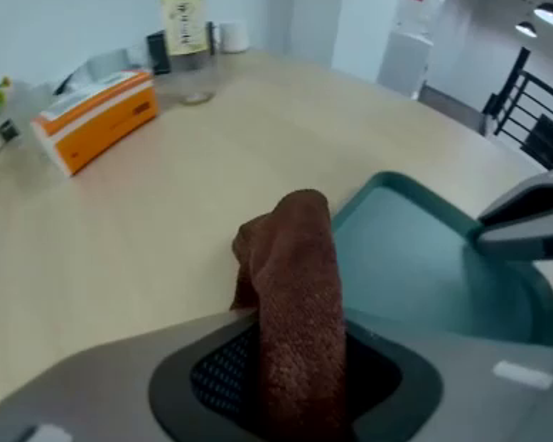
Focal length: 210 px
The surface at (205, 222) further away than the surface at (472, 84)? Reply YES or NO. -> NO
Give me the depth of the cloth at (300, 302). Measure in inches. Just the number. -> 3.3
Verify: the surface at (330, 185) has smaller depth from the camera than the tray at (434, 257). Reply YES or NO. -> NO
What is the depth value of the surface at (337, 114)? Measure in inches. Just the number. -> 11.9
